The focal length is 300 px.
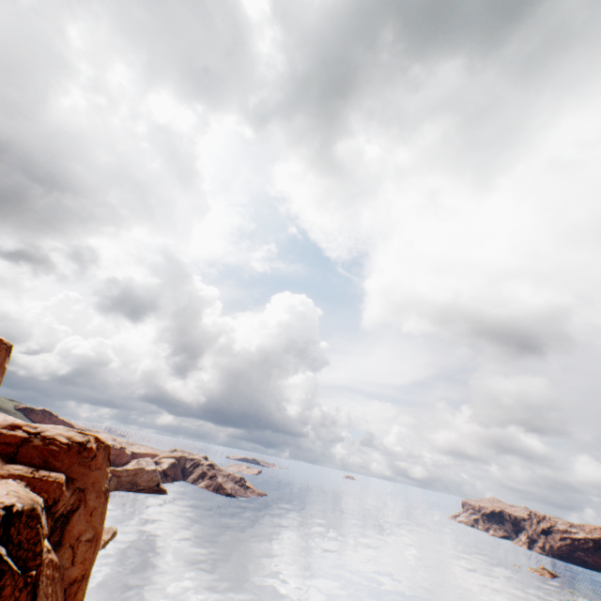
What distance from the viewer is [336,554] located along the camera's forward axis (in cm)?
7788

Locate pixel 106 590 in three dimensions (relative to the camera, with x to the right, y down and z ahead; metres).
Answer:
(-28.01, 41.85, 43.41)

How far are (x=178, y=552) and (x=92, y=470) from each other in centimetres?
3274

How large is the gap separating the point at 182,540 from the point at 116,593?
2661cm

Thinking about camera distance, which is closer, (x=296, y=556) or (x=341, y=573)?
(x=341, y=573)

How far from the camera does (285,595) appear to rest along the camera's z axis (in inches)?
2044

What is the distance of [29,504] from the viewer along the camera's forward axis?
80.2ft

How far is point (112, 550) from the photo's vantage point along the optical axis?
183ft

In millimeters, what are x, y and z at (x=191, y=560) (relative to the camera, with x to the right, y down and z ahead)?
(-21218, 50359, 58281)

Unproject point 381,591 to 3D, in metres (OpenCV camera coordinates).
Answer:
(16.59, 59.36, 61.38)

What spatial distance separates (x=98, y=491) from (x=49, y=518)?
33.2ft

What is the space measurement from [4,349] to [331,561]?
3160 inches

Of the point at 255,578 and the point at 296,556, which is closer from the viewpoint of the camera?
the point at 255,578

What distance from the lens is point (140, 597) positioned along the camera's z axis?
142 feet

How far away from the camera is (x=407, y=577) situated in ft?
236

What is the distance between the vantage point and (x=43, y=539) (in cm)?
2502

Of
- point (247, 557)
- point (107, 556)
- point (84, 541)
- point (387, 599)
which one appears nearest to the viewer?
point (84, 541)

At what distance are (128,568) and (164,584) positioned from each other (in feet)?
25.6

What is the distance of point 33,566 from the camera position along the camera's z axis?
2338 centimetres

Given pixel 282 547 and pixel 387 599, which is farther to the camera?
pixel 282 547

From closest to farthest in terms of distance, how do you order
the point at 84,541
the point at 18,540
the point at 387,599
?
1. the point at 18,540
2. the point at 84,541
3. the point at 387,599

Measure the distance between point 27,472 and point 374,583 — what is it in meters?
69.2

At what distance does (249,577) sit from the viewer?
56062 mm
